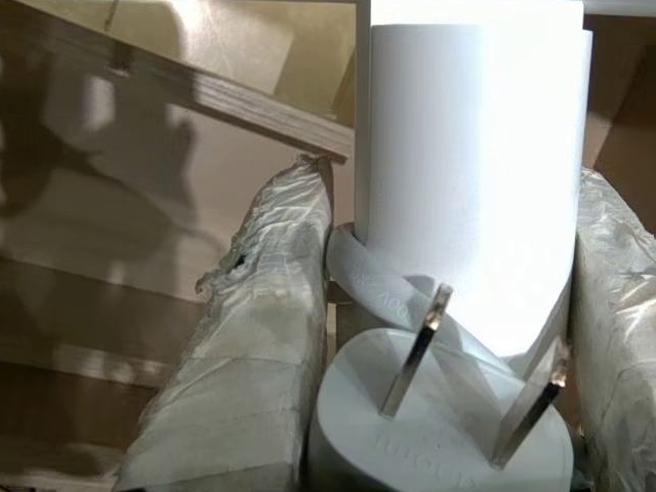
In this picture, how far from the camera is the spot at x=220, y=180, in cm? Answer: 46.9
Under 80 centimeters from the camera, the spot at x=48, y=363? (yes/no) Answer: Yes.
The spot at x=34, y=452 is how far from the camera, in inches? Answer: 12.8
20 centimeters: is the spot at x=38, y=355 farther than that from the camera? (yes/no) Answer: Yes.
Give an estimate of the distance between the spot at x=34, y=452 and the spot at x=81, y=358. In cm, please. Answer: 8.0
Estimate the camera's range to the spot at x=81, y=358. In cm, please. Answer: 39.7
